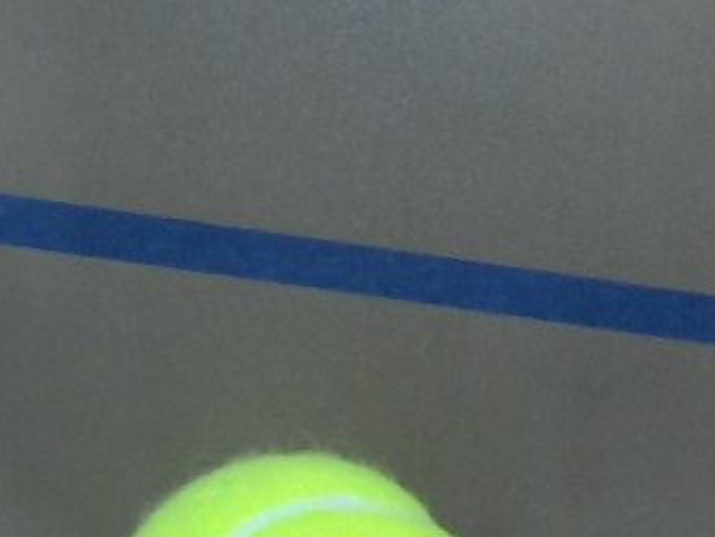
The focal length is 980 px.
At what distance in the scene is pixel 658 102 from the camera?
209mm

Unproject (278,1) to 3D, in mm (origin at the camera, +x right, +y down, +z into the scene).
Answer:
(-16, -56, 202)

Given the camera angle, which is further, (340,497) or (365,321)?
(365,321)

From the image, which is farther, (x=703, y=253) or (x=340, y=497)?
(x=703, y=253)

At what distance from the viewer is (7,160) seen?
19.6cm

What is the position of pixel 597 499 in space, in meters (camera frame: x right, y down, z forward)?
(0.049, 0.047, 0.206)

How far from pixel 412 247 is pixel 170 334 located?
5.3 cm

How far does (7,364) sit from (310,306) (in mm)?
62

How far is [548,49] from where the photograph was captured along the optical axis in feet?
0.678

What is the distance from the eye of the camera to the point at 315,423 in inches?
7.88

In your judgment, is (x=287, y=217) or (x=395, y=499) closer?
(x=395, y=499)

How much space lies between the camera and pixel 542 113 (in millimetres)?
206

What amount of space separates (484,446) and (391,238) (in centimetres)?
4.7

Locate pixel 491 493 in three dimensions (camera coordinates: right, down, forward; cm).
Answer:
(2.7, 4.6, 20.4)

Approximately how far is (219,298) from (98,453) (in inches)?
1.55

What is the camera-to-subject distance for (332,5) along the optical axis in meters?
0.202

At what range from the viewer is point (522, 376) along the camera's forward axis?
0.205 m

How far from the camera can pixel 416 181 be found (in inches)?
8.01

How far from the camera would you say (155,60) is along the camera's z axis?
19.9cm

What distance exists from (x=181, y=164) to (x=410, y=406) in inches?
2.69
